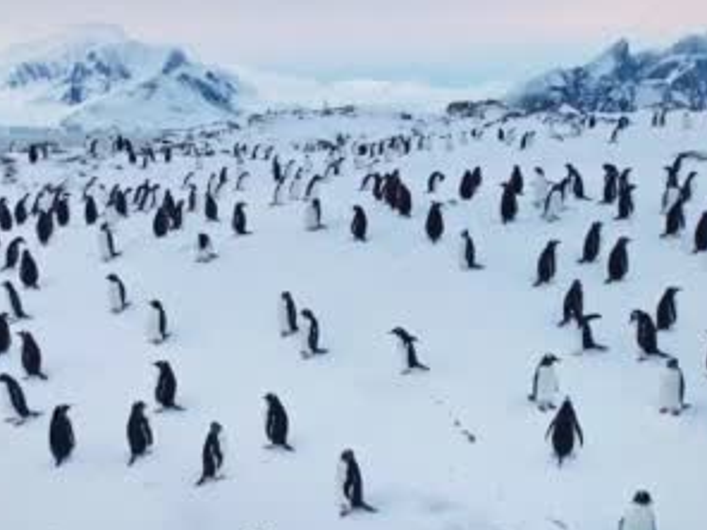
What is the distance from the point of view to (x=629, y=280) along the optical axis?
60.9 feet

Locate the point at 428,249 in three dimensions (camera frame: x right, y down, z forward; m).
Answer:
(1.56, -0.32, 21.23)

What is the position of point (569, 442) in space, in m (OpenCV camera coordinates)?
(2.68, 2.21, 12.78)

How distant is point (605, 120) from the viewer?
145ft

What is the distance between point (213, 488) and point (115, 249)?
35.5 feet

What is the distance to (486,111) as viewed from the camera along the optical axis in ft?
243

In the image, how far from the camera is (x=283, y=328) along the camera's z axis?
56.9ft

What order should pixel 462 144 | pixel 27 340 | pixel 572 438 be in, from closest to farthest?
1. pixel 572 438
2. pixel 27 340
3. pixel 462 144

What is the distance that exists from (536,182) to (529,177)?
6.49 meters

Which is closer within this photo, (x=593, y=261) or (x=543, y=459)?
(x=543, y=459)

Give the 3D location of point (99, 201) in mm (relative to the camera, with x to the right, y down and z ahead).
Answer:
(-8326, -2073, 33031)

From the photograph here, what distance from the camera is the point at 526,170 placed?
31.0 metres

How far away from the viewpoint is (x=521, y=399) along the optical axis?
47.7 ft

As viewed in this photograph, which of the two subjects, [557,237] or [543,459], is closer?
[543,459]

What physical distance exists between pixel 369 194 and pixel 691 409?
1342 centimetres

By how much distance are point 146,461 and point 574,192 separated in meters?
13.9

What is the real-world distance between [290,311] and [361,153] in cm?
2402

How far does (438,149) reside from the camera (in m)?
38.6

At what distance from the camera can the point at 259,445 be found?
1375 centimetres

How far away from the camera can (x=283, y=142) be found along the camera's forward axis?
5937 cm

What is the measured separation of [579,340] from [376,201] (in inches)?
375

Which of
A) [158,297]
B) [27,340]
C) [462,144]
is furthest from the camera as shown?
[462,144]

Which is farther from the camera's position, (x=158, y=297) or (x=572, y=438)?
(x=158, y=297)
